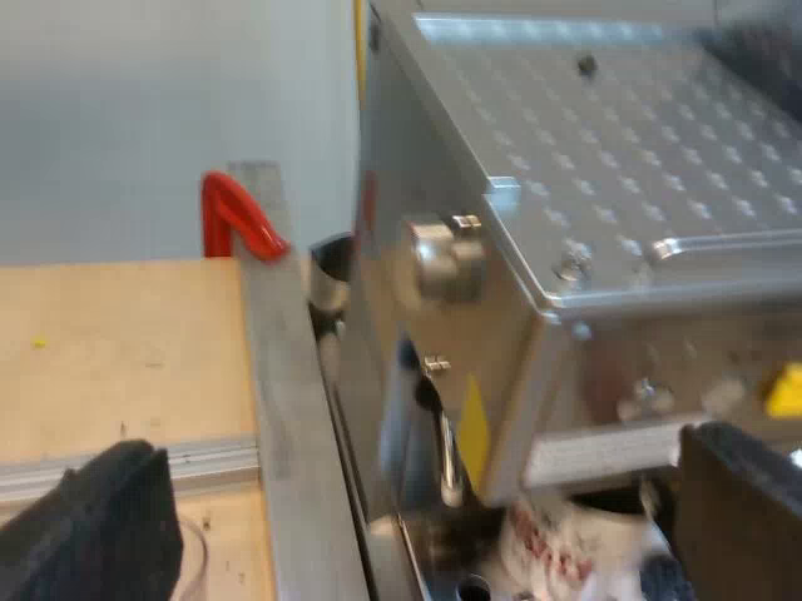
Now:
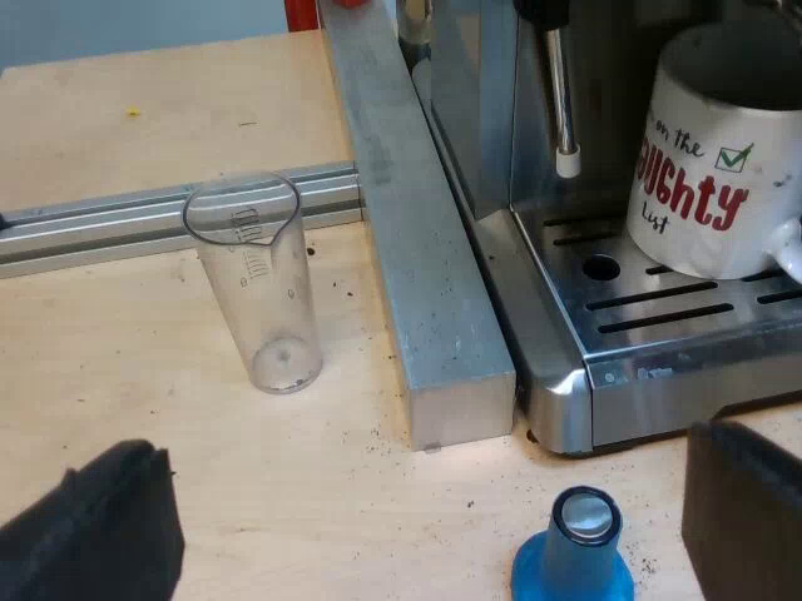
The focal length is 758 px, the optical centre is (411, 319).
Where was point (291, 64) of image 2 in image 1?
[201, 297]
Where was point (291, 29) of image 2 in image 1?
[206, 253]
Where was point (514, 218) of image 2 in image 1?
[401, 528]
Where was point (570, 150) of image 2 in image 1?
[454, 489]
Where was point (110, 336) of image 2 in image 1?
out of view
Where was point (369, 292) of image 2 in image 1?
[260, 577]
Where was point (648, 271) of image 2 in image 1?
[517, 595]
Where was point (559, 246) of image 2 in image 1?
[439, 566]
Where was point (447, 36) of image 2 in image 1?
[354, 359]
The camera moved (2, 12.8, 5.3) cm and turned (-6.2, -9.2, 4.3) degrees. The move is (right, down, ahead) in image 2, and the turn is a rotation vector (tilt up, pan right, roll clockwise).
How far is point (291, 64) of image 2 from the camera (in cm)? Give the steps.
In image 1: (201, 297)
Lens distortion: small
Without the rotation = (201, 297) rotated by (6.2, 9.2, -4.3) degrees = (322, 227)
Shift in y = 227 - 64 = 163 px
Pixels from centre = 227 - 319 = -92 px
Depth = (focal length * move down - pixels from centre * move ahead) / shift = (758 * 12.8 - (-92) * 5.3) / 163 = (9702.4 - (-487.6)) / 163 = 10190 / 163 = 62.5 cm
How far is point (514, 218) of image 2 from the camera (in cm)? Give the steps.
In image 1: (401, 528)
Lens distortion: small
Without the rotation = (401, 528) rotated by (6.2, 9.2, -4.3) degrees = (535, 439)
Shift in y = 439 - 218 = 221 px
Pixels from centre = 439 - 319 = 120 px
Depth = (focal length * move down - pixels from centre * move ahead) / shift = (758 * 12.8 - 120 * 5.3) / 221 = (9702.4 - 636) / 221 = 9066.4 / 221 = 41.0 cm
